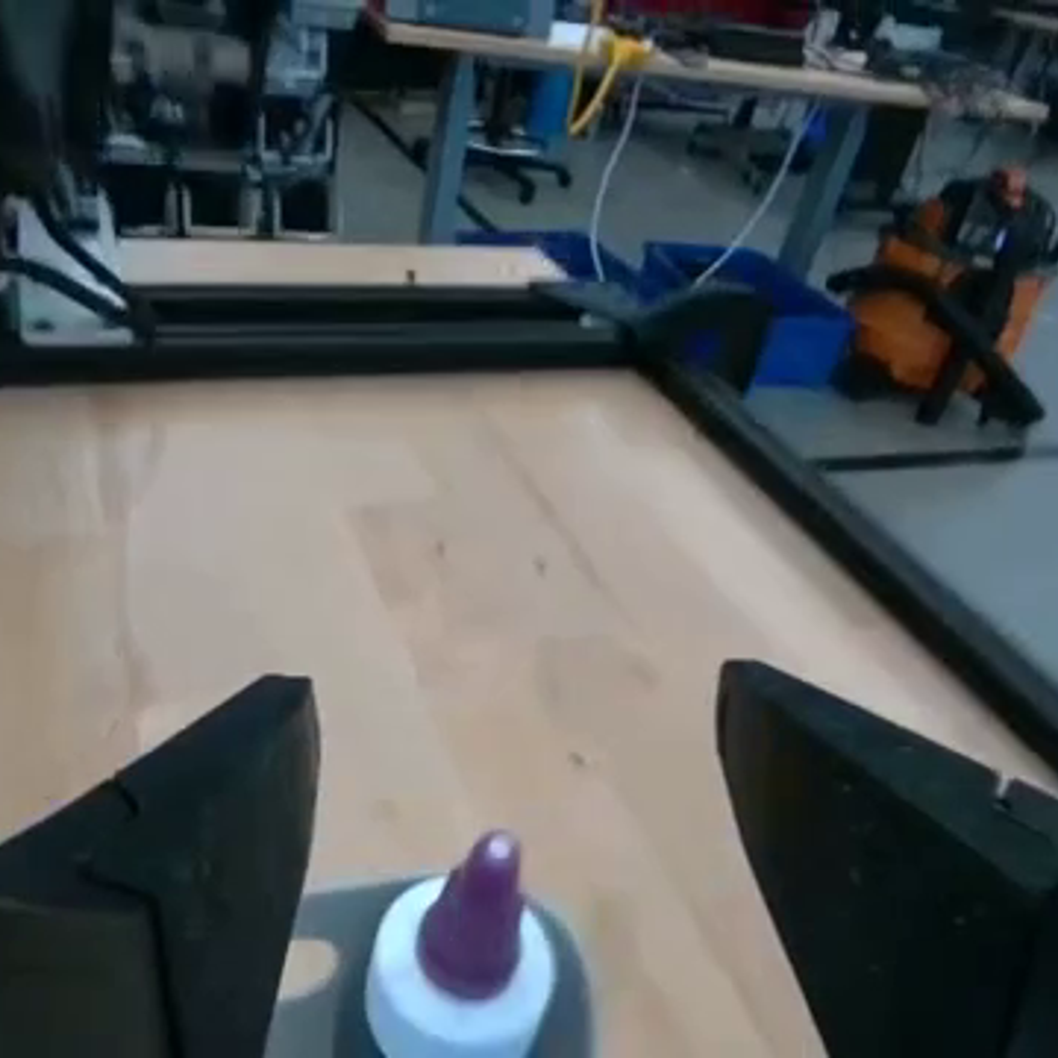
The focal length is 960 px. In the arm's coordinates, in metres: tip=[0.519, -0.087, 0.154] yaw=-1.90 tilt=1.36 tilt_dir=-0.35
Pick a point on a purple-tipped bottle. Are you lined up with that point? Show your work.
Purple-tipped bottle: at (474, 947)
Spot straight below the gripper: (469, 912)
Error right in the image ≈ 0.002 m
Error up in the image ≈ -0.002 m
Image right, in the arm's axes = (cos(yaw), sin(yaw)) = (cos(-1.90), sin(-1.90)) = (-0.323, -0.946)
Image up, in the arm's axes = (-sin(yaw), cos(yaw)) = (0.946, -0.323)
Move = error right × image right + error up × image up = 0.002 × (-0.323, -0.946) + (-0.002) × (0.946, -0.323) = (-0.003, -0.001) m
Target = tip + move = (0.519, -0.087) + (-0.003, -0.001) = (0.516, -0.088) m
Length of the move = √((-0.003)² + (-0.001)²) = 0.003 m
Lined up (within 0.02 m)? 0.003 < 0.02, so yes
